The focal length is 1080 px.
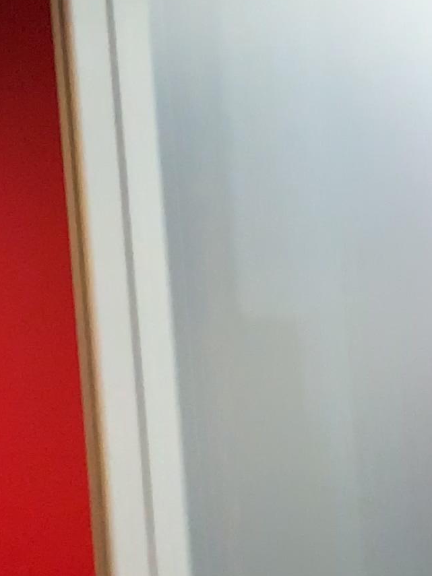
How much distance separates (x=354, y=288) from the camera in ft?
2.82

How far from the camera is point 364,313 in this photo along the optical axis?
33.6 inches

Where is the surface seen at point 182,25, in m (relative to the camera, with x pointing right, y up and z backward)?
(-0.03, 0.25, -1.03)

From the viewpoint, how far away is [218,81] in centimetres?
102

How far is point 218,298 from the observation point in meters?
1.05

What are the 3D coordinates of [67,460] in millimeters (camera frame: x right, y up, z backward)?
(-146, -169, -1067)

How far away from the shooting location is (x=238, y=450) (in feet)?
3.48

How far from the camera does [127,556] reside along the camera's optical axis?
41.5 inches

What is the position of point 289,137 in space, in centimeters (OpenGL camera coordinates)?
(6, 13, -92)

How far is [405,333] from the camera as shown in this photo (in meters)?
0.78

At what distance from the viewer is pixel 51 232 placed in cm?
105

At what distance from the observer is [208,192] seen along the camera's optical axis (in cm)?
104
